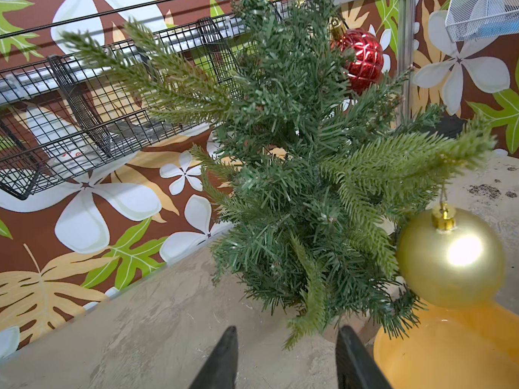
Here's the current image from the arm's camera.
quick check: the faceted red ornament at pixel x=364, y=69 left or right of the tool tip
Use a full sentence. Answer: In the photo, the faceted red ornament at pixel x=364, y=69 is found to the right of the gripper.
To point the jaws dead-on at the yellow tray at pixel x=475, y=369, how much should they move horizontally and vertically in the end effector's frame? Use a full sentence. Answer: To center the yellow tray at pixel x=475, y=369 on the tool axis, the gripper moves 22.8 cm to the right and 22.6 cm down.
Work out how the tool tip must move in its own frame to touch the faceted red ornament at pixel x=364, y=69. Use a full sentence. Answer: Using the gripper's own axes, the move from the fingertips to the faceted red ornament at pixel x=364, y=69 is 6.4 cm to the right, 8.1 cm up and 17.4 cm forward.
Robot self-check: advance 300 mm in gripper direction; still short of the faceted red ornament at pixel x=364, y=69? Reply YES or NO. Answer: NO
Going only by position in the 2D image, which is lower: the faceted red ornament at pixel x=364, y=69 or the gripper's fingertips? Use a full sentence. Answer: The gripper's fingertips are lower in the 2D image.
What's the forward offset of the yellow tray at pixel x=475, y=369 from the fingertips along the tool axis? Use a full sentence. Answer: In the gripper's forward direction, the gap from the tips to the yellow tray at pixel x=475, y=369 measures 12.5 cm.
